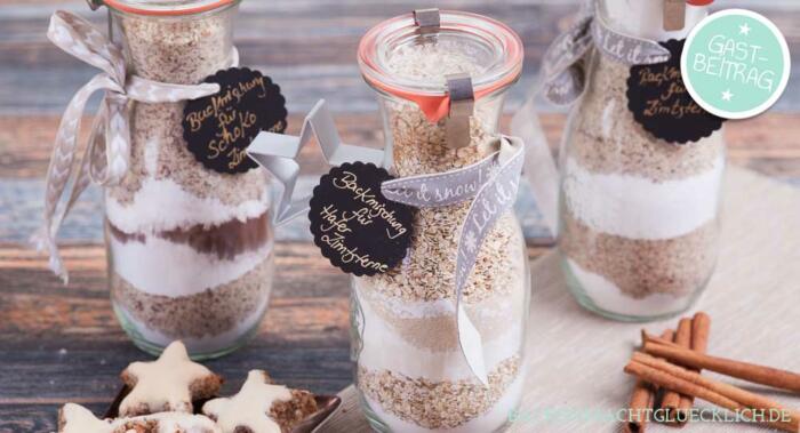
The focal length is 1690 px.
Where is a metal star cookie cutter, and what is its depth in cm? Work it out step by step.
Position in the image: (292, 147)
Edge pixels: (273, 175), (340, 137)
Size in the image = √((340 - 273)² + (175 - 137)²) = 77 px
Actual size ≈ 3.4 cm
Distance from the camera = focal length × actual size / size in the image = 1690 × 3.4 / 77 = 74.6 cm
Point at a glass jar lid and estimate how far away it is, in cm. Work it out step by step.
Position in the image: (440, 54)
Edge pixels: (358, 56), (522, 51)
Size in the image = √((522 - 358)² + (56 - 51)²) = 164 px
Actual size ≈ 7.2 cm
Distance from the camera = focal length × actual size / size in the image = 1690 × 7.2 / 164 = 74.2 cm
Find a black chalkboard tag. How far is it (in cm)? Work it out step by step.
Position in the image: (359, 221)
Edge pixels: (333, 168), (385, 271)
Size in the image = √((385 - 333)² + (271 - 168)²) = 115 px
Actual size ≈ 5.1 cm
Distance from the camera = focal length × actual size / size in the image = 1690 × 5.1 / 115 = 74.9 cm
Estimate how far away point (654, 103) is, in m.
0.820
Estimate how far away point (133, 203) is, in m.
0.827
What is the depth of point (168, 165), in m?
0.816
